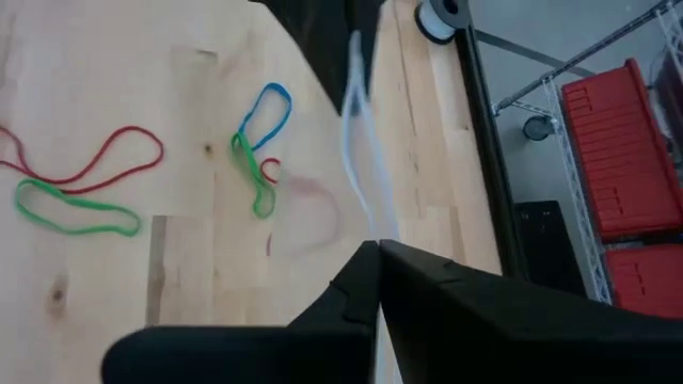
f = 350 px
real distance the spot at pixel [62, 122] to the spot at pixel [567, 227] = 832 mm.
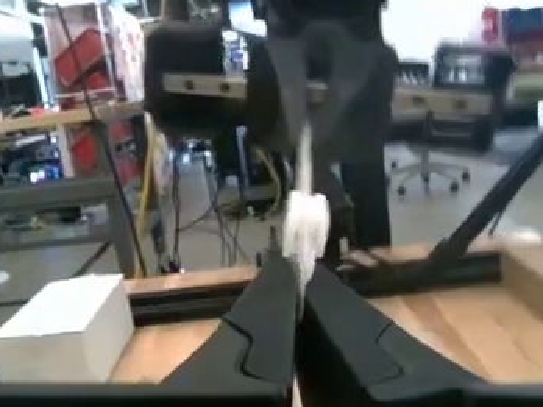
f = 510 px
real distance the spot at pixel [298, 315] to the spot at pixel [315, 398] = 13 mm.
